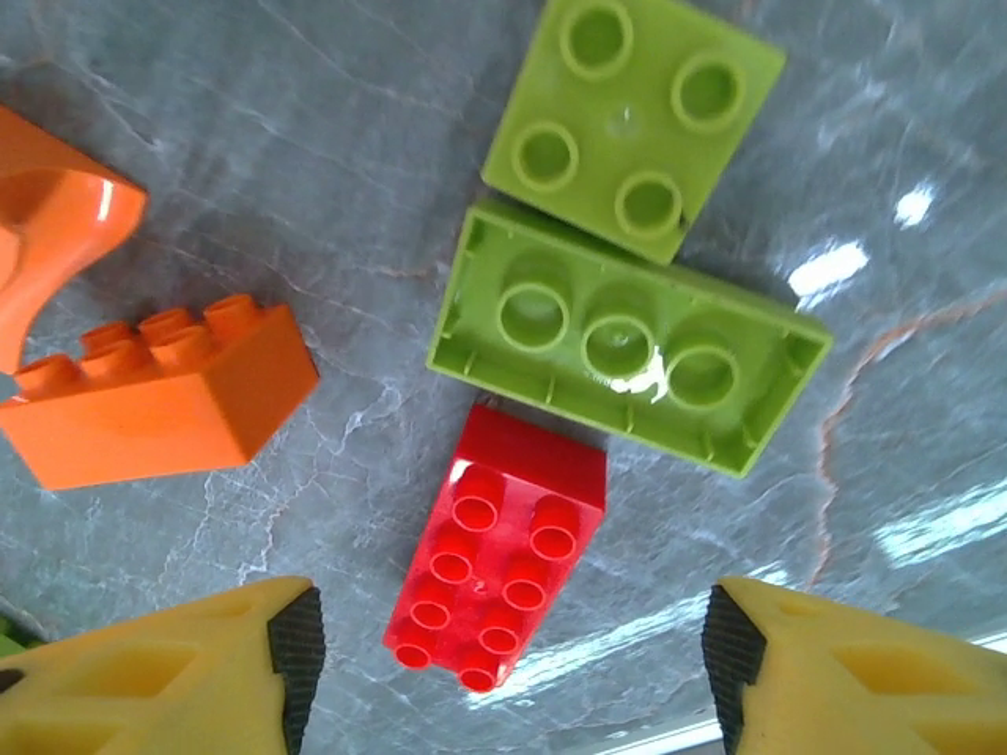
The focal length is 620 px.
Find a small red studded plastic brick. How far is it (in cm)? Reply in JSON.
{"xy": [501, 535], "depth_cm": 12.5}
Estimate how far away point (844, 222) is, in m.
0.104
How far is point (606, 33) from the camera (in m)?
0.080
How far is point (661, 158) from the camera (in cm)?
8.6
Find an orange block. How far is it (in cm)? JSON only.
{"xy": [158, 401], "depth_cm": 10.5}
